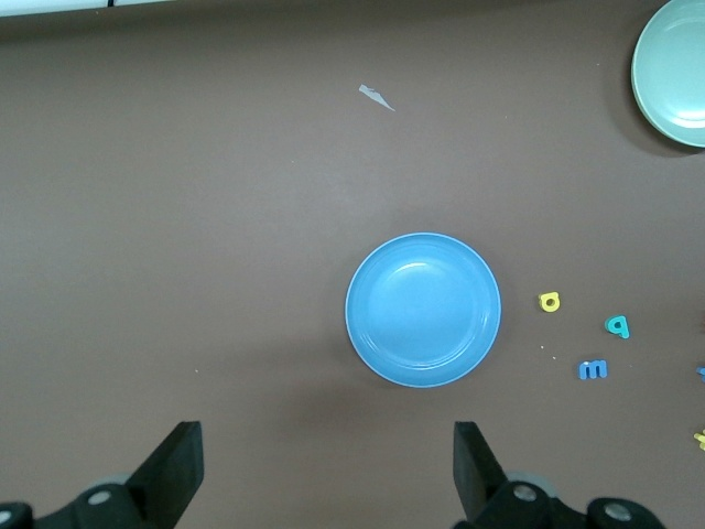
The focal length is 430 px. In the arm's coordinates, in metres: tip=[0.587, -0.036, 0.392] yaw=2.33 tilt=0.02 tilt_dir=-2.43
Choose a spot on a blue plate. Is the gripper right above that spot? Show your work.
Blue plate: at (422, 303)
Spot straight below the gripper: (348, 299)
Gap right in the image ≈ 0.096 m
Gap up in the image ≈ -0.010 m
Image right, in the arm's axes = (cos(yaw), sin(yaw)) = (cos(2.33), sin(2.33)) = (-0.688, 0.725)
Image up, in the arm's axes = (-sin(yaw), cos(yaw)) = (-0.725, -0.688)
Move = gap right × image right + gap up × image up = 0.096 × (-0.688, 0.725) + (-0.010) × (-0.725, -0.688) = (-0.059, 0.076) m
New position = tip + move = (0.587, -0.036) + (-0.059, 0.076) = (0.528, 0.040) m
Distance to move = √((-0.059)² + 0.076²) = 0.096 m
Lined up (within 0.02 m)? 0.096 ≥ 0.02, so no
